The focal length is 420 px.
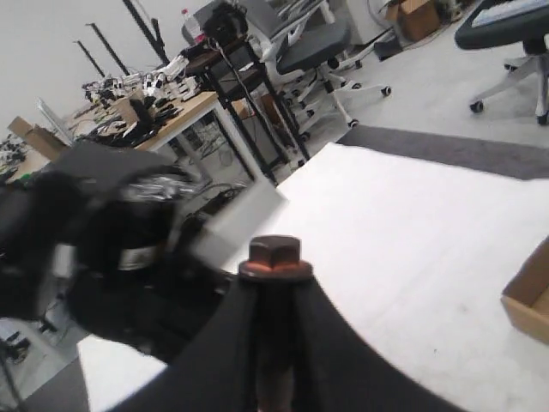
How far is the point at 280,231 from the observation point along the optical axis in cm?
71.0

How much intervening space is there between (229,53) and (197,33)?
0.22m

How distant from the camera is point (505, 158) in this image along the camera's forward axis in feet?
1.89

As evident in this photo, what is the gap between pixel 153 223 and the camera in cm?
23.5

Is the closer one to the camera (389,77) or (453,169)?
(453,169)

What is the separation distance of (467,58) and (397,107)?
517 millimetres

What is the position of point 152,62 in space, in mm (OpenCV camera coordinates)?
(-1202, -1215, 4134)

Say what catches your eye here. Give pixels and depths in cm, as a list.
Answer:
- copper bolt [274,258]: 10.6 cm

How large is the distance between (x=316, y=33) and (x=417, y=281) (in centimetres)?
258.0

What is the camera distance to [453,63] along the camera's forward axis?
256.3 centimetres

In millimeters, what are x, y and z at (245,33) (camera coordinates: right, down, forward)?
(-143, -749, 2060)

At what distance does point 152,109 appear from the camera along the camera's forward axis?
1.95 metres

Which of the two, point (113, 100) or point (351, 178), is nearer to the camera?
point (351, 178)

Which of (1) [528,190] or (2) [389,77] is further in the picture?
(2) [389,77]

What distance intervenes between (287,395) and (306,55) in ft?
8.27

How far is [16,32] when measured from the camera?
12.057 feet

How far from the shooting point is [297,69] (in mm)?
2513

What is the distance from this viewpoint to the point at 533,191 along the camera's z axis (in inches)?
19.87
